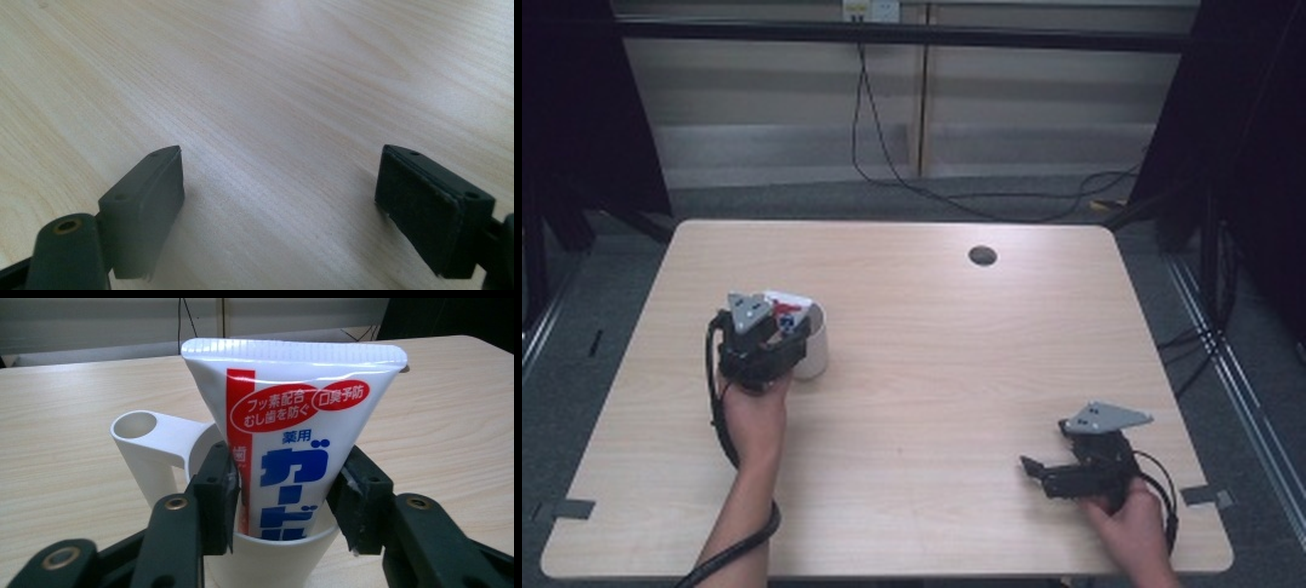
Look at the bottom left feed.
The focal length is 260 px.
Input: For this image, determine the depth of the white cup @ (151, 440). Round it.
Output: 12 centimeters.
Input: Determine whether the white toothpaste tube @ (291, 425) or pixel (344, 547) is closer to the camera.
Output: The white toothpaste tube @ (291, 425).
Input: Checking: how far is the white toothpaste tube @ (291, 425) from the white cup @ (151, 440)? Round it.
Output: 8 centimeters.
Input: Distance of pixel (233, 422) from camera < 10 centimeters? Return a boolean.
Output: True
